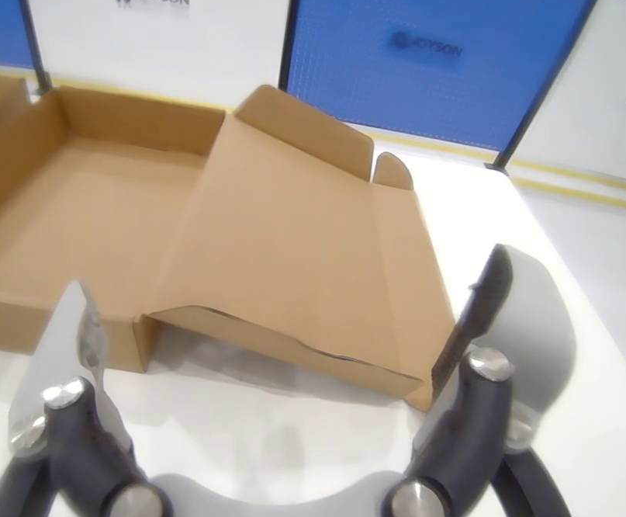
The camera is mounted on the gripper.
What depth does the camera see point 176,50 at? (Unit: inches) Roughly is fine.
82 in
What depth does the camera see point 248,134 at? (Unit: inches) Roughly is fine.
17 in
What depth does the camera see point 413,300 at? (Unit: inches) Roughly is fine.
15 in
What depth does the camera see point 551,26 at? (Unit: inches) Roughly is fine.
80 in
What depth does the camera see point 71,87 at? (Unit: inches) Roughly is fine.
17 in
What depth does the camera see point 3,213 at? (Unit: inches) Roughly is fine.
14 in
